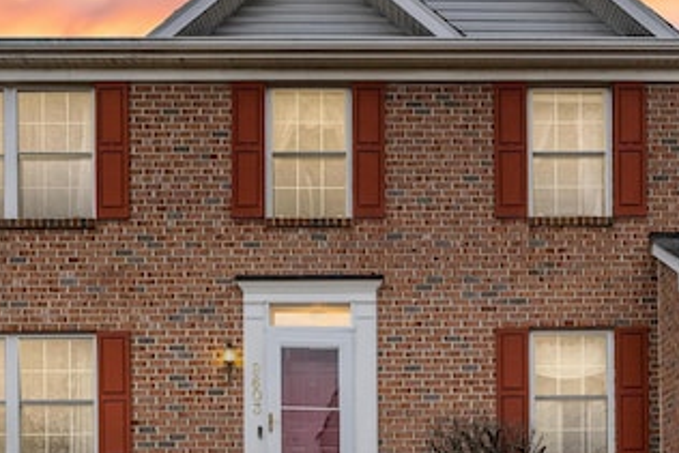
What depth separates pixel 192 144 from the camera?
50.6 ft

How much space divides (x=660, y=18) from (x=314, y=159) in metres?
4.56

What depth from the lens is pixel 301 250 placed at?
1531 centimetres

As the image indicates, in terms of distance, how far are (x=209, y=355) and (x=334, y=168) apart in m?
2.53

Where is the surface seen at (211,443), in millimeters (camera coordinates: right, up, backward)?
(-1416, -2418, -15247)

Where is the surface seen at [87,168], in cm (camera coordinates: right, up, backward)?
(-288, 67, -1558)

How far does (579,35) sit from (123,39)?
5682mm

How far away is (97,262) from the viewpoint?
50.8 feet

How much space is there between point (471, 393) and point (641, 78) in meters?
4.11

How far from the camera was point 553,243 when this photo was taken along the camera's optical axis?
15.2 metres

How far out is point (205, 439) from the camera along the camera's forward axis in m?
15.3

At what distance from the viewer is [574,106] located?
50.3 ft

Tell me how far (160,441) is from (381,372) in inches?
102

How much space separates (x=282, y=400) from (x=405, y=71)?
3964mm

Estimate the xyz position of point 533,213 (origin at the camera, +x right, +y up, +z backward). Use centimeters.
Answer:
(223, 15, -1529)

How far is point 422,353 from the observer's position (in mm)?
15178

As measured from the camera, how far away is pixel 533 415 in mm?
15124

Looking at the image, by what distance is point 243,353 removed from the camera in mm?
15276
